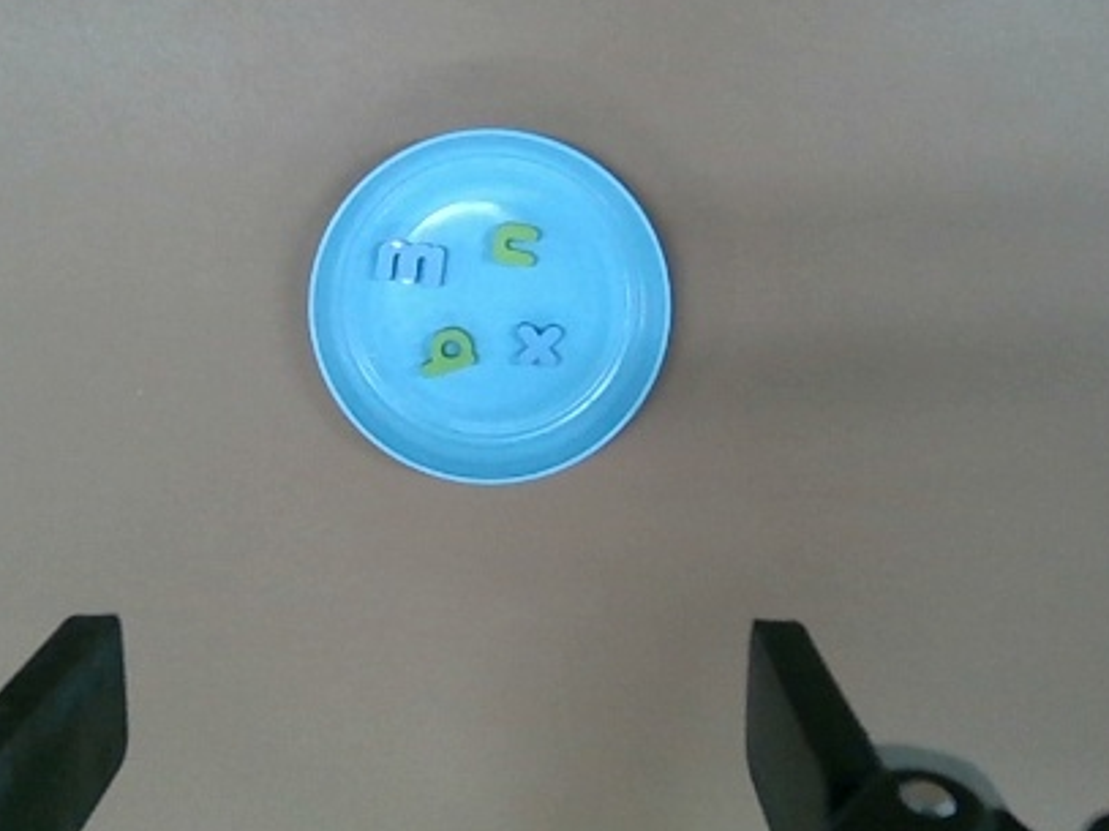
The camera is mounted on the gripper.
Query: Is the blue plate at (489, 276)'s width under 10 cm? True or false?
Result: false
